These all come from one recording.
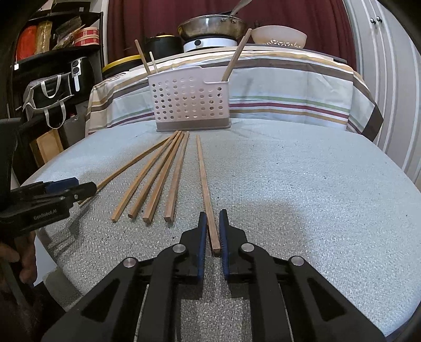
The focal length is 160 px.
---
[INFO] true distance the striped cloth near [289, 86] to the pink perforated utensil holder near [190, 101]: 321 millimeters
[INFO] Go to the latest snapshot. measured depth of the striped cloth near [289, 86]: 406 millimeters
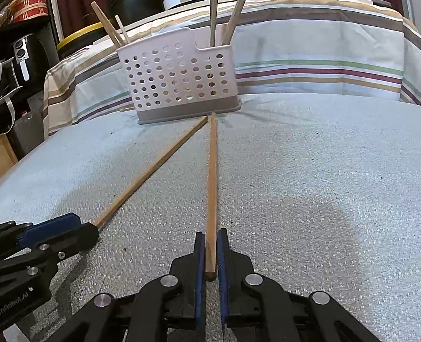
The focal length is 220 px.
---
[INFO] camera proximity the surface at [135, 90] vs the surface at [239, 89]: the surface at [135, 90]
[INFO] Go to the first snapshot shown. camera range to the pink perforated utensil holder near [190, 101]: 326 millimeters
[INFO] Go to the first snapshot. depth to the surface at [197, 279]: 65 millimeters
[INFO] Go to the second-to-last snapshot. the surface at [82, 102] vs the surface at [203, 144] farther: the surface at [82, 102]
